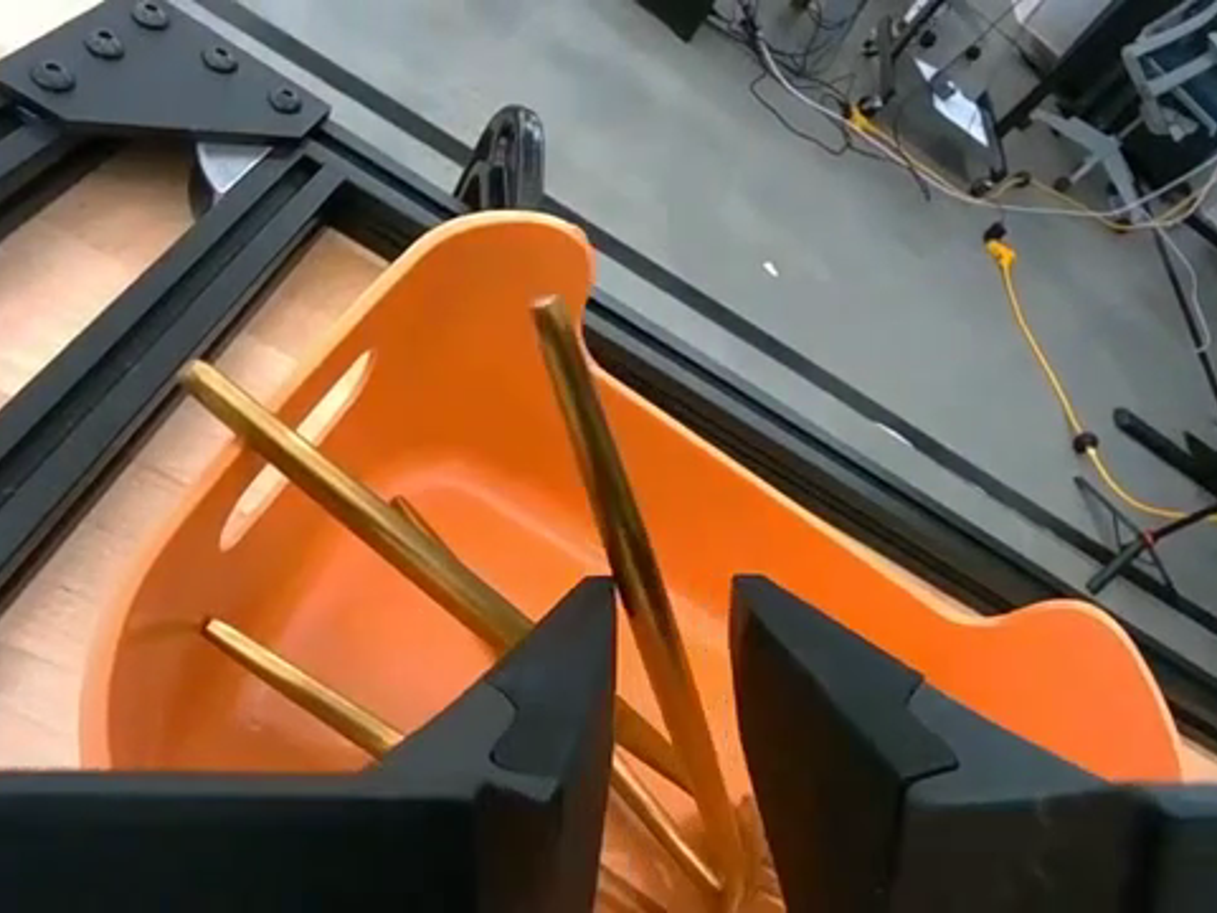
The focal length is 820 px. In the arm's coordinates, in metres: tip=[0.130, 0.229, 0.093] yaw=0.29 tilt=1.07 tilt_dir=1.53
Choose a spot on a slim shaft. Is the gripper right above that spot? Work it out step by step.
Slim shaft: at (622, 531)
Spot straight below the gripper: (640, 627)
Error right in the picture: about -0.008 m
Error up in the picture: about 0.009 m
Picture right, in the arm's axes = (cos(yaw), sin(yaw)) = (cos(0.29), sin(0.29)) = (0.958, 0.286)
Picture up, in the arm's axes = (-sin(yaw), cos(yaw)) = (-0.286, 0.958)
Move = error right * picture right + error up * picture up = -0.008 * (0.958, 0.286) + 0.009 * (-0.286, 0.958) = (-0.010, 0.006) m
New position = tip + move = (0.130, 0.229) + (-0.010, 0.006) = (0.120, 0.235) m
Distance to move = sqrt((-0.010)^2 + 0.006^2) = 0.012 m
Lined up (within 0.02 m)? 0.012 < 0.02, so yes
